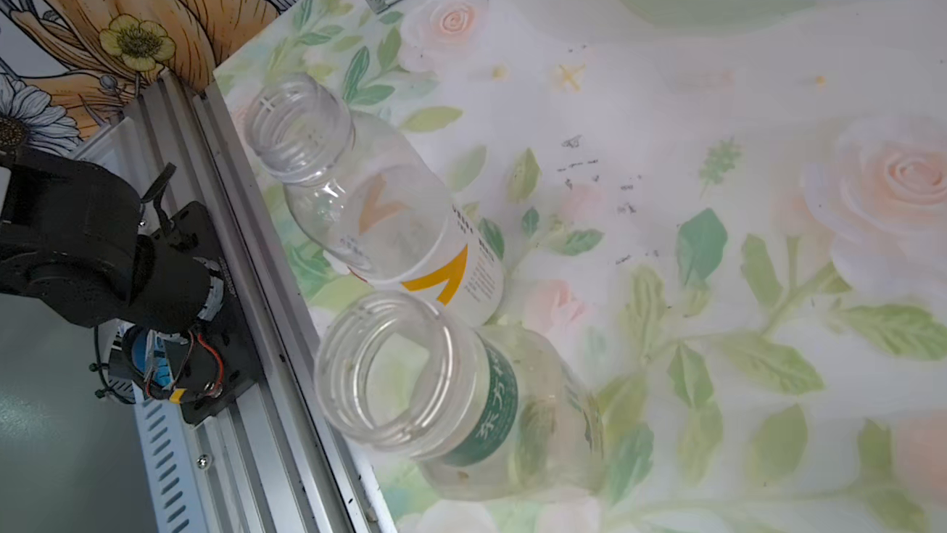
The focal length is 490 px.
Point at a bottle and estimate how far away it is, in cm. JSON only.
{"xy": [370, 202], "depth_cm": 21.9}
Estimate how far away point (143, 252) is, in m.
0.36
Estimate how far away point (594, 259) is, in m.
0.34
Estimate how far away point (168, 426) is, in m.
0.39
